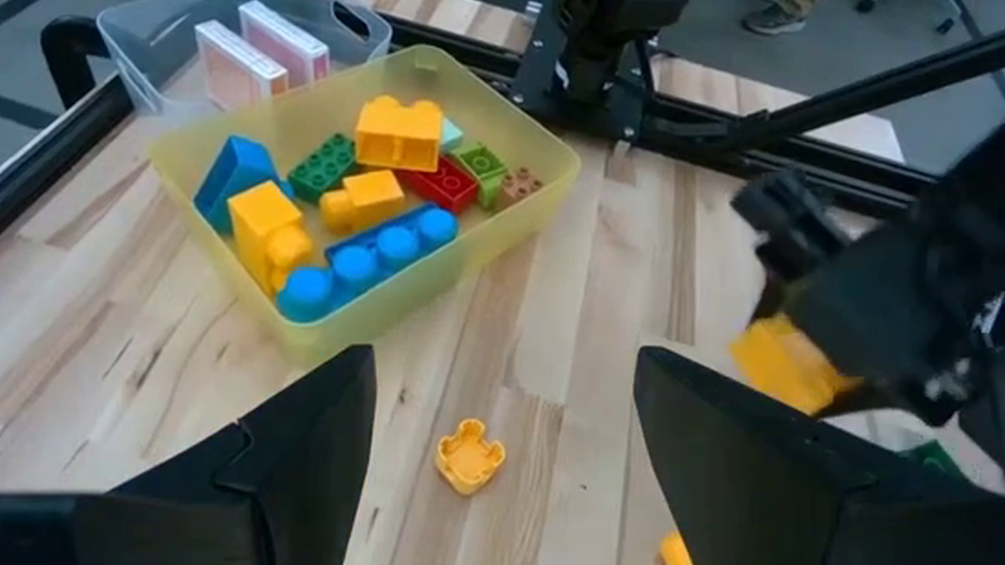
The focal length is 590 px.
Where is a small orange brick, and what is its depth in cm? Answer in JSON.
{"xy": [466, 456], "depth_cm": 35.0}
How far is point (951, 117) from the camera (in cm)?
239.0
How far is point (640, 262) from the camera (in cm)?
48.1
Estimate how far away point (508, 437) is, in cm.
37.1
